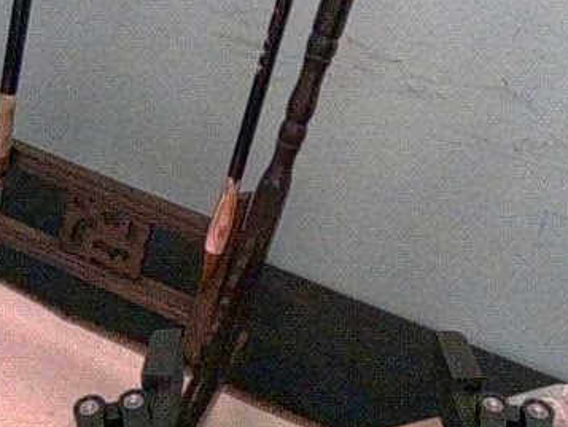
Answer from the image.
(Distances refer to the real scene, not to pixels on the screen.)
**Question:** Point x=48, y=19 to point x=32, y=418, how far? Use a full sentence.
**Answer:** Taking depth into account, point x=48, y=19 and point x=32, y=418 are 31.6 centimeters apart.

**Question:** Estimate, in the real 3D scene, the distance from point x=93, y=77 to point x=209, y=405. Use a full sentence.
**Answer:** The real-world distance between point x=93, y=77 and point x=209, y=405 is approximately 28.7 centimeters.

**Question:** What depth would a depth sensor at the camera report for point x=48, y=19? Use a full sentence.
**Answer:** The camera sees point x=48, y=19 at a depth of 48.5 centimeters.

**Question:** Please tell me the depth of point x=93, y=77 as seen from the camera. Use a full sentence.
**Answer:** The scene depth at point x=93, y=77 is 49.2 centimeters.

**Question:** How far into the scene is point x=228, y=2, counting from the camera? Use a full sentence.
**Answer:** Along the camera's viewing axis, point x=228, y=2 is 44.0 centimeters out.

